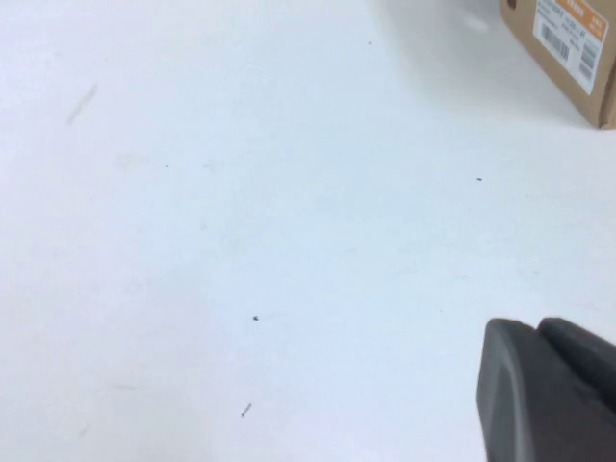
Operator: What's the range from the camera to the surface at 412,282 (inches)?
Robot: 10.8 inches
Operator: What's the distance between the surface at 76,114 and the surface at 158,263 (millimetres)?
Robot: 134 millimetres
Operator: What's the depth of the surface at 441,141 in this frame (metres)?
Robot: 0.322 metres
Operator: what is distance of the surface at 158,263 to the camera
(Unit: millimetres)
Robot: 297 millimetres
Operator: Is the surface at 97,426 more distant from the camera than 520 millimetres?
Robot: no
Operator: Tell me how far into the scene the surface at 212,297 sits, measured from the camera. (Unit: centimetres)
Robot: 28.2 centimetres
